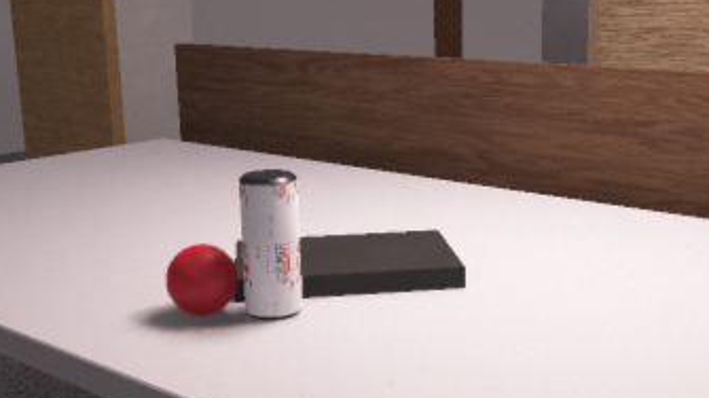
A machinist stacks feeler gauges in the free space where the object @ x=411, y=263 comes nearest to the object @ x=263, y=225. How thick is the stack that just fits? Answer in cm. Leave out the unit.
1

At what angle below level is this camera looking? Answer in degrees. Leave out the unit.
13

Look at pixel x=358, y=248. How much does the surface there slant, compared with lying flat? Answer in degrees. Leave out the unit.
0

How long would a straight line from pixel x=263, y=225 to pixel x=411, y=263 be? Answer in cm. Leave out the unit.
18

